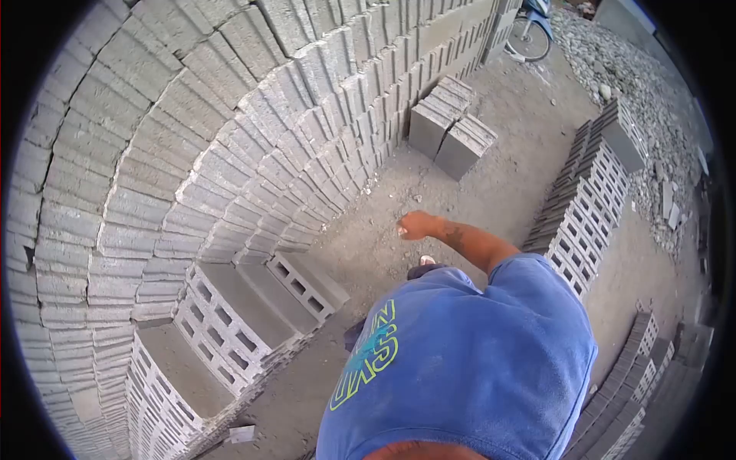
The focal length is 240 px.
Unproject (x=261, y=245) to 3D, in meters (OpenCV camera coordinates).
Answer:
(-0.465, 0.009, 0.973)

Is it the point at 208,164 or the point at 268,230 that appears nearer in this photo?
the point at 208,164

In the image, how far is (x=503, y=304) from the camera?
174mm

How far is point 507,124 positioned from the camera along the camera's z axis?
1300 millimetres

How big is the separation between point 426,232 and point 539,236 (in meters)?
0.962

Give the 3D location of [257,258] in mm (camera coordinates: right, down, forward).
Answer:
(-513, 73, 1023)

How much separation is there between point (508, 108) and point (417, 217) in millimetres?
1527

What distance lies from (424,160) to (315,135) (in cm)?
85.0

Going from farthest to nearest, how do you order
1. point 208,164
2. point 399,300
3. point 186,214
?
point 186,214 → point 208,164 → point 399,300

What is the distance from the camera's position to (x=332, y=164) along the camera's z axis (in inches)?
38.90

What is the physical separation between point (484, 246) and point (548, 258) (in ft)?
2.641

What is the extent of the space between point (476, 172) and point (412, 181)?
1.424 feet

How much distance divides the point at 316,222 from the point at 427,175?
2.426 feet

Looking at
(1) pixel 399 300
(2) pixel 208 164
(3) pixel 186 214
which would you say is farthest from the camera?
(3) pixel 186 214

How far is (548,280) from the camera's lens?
182mm

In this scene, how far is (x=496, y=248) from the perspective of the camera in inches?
14.24

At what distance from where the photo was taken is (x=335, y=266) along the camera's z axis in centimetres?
142.7

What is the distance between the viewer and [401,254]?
4.544ft

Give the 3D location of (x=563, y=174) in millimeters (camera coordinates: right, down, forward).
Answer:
(1372, -479, 1161)

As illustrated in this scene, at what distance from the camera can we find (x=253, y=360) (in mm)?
618

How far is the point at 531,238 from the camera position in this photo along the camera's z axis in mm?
1153
